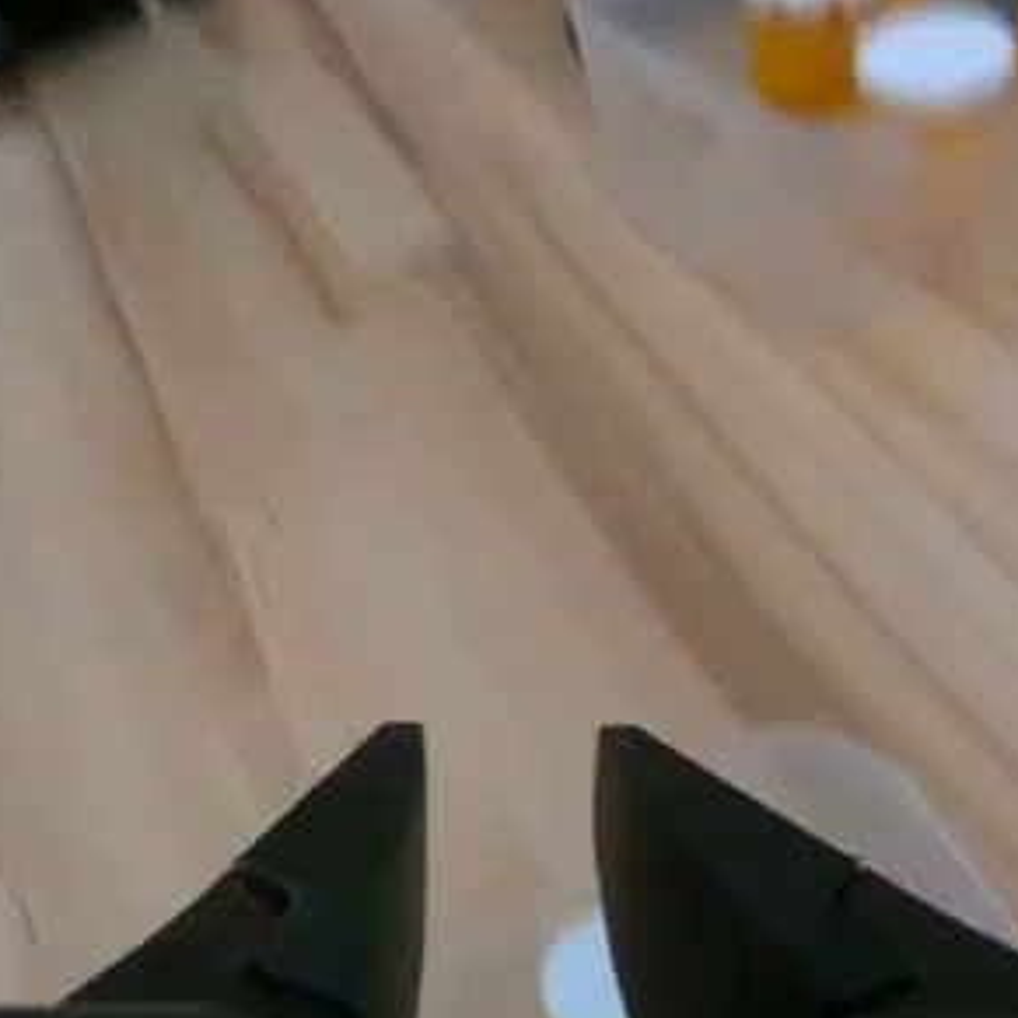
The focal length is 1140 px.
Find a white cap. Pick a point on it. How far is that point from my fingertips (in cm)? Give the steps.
Where the fingertips would meet: pixel (534, 766), depth: about 10.9 cm
White cap: pixel (939, 43), depth: about 34.5 cm
Forward = object depth - fingertip depth = 34.5 - 10.9 = 23.6 cm
Right of the fingertips: about 14.7 cm
Down from the fingertips: about -18.0 cm
Distance = sqrt(forward^2 + right^2 + down^2) = sqrt(23.6^2 + 14.7^2 + (-18.0)^2) = 33.1 cm
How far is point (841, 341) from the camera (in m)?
0.38
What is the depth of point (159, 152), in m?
0.54
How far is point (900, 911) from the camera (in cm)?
7.0
